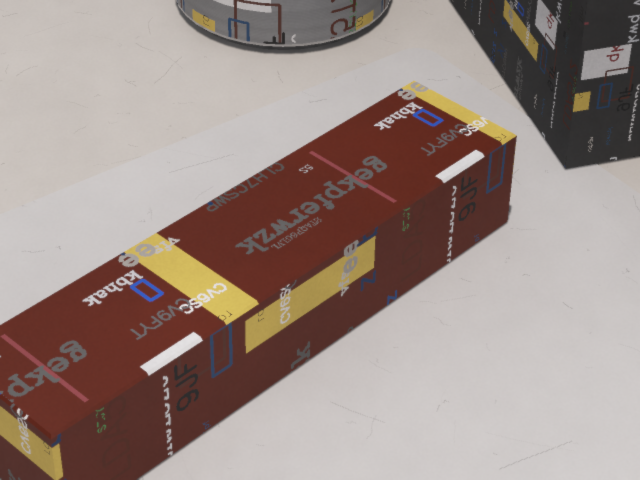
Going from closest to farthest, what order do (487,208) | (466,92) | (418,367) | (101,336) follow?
(101,336)
(418,367)
(487,208)
(466,92)

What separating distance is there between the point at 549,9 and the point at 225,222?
0.475ft

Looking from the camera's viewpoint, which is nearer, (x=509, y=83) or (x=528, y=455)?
(x=528, y=455)

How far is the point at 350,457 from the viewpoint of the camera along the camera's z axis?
46.1 cm

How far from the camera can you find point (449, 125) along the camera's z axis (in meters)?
0.522

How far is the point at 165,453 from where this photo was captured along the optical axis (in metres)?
0.457

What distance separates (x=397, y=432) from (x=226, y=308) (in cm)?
6.1

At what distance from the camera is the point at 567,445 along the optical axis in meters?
0.465

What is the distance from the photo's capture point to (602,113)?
0.554 m

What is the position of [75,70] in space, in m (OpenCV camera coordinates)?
(-0.090, -0.062, 0.609)

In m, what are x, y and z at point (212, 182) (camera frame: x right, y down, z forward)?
(-0.036, -0.019, 0.557)

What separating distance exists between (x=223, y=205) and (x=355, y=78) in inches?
5.27

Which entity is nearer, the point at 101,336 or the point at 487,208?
the point at 101,336

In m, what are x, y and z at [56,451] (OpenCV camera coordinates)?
(-0.067, 0.053, 0.420)

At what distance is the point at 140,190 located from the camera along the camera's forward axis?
55.3cm

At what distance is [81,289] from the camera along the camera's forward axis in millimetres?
459

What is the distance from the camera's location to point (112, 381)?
1.415 ft

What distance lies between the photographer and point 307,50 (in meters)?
0.621

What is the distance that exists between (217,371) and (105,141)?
0.145 meters

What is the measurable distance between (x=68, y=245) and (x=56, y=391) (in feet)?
0.360

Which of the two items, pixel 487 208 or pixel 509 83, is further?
pixel 509 83

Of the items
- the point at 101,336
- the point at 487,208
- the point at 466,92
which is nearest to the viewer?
the point at 101,336

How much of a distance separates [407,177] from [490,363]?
0.061 m
